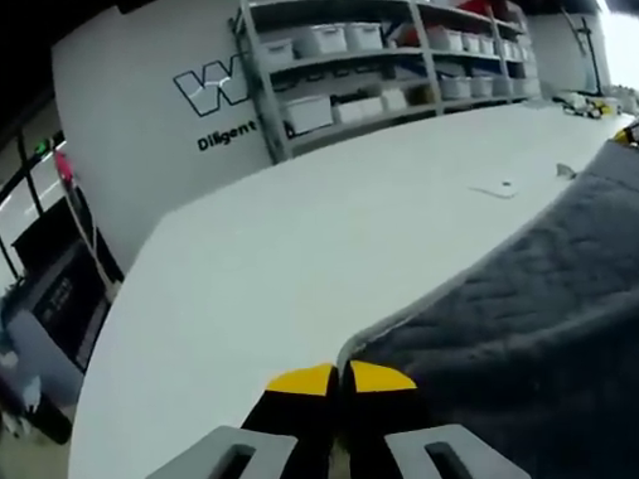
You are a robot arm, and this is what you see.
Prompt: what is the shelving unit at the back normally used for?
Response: it's normally used for storing things and keeping them organised.

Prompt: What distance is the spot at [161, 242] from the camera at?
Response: roughly 421 mm

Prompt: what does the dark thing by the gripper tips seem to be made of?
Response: it looks like soft woven fabric.

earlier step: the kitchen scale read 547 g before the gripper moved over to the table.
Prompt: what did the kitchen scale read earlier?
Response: the scale read 547 g.

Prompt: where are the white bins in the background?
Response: on the metal shelves

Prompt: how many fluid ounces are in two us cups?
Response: there are 16 us fluid ounces in two us cups.

